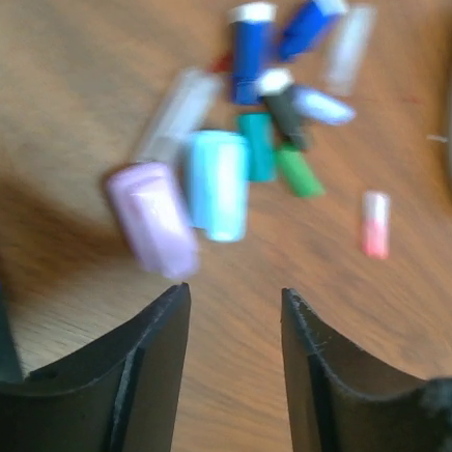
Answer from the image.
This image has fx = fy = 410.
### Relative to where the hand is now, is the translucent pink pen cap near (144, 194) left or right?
left

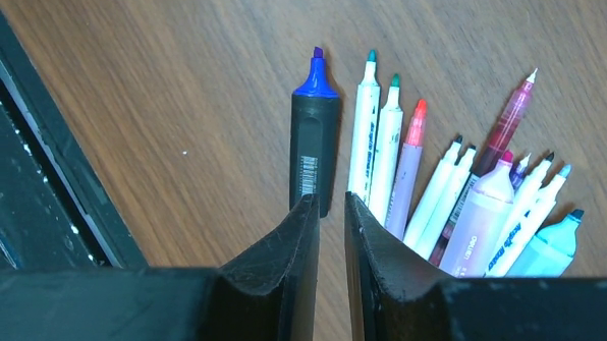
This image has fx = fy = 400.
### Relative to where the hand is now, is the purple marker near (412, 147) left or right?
right

